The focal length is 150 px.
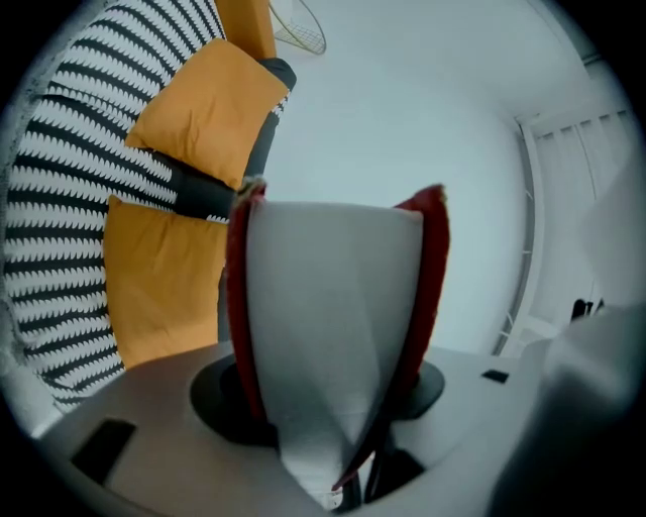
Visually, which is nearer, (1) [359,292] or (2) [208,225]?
(1) [359,292]

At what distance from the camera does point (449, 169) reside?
59.0 cm

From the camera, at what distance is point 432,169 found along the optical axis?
23.09 inches

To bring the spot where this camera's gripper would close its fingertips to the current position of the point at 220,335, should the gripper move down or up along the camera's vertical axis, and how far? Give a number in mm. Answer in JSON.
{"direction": "down", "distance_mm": 266}

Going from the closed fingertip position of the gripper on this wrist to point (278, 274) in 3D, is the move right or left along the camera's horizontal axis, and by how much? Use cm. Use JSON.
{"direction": "left", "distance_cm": 2.3}

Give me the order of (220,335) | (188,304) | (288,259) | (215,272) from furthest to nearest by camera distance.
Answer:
(220,335)
(215,272)
(188,304)
(288,259)

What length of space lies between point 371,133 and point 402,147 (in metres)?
0.157

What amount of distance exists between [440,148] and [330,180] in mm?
650

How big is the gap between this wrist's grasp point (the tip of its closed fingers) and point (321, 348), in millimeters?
57

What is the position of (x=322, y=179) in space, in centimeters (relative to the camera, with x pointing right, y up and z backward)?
(0.3, 32.4, -57.1)

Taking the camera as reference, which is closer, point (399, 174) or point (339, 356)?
point (339, 356)

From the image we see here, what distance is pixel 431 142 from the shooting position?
56.9 cm

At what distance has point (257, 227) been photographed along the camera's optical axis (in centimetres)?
4.9

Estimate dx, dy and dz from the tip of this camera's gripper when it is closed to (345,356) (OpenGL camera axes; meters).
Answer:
(0.002, 0.012, 0.053)

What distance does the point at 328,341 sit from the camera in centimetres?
5.6

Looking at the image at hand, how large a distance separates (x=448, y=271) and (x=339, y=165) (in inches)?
29.28

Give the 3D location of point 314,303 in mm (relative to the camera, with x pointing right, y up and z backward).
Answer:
(-3, -16, -53)

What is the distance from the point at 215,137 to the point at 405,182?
28.67 inches

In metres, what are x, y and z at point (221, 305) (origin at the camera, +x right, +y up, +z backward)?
(-0.388, -0.179, -0.513)

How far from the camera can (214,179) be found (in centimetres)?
42.0

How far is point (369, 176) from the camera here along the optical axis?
0.579 m

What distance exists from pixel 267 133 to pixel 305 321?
0.718m

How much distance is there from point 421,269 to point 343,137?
0.731m

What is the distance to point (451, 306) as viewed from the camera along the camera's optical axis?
2.237 ft

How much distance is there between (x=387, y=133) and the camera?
1.825ft

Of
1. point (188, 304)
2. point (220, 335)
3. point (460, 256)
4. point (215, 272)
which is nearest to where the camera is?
point (188, 304)

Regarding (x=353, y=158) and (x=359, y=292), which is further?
(x=353, y=158)
